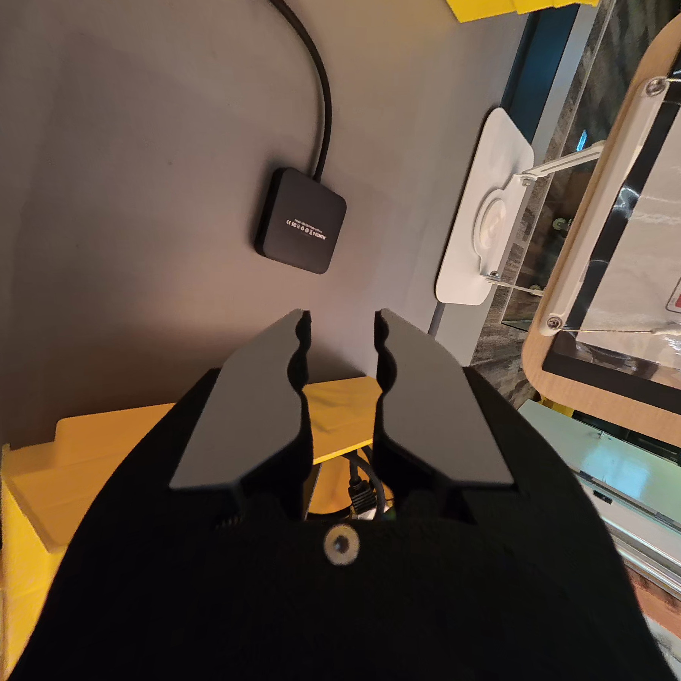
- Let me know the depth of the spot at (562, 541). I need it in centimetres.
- 5.4 cm
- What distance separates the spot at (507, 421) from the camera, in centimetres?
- 7.7 cm
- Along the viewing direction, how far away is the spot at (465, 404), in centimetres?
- 8.1 cm
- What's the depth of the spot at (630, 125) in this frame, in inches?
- 9.1 in
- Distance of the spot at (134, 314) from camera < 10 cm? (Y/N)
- N
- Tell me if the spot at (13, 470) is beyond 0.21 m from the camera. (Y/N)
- N
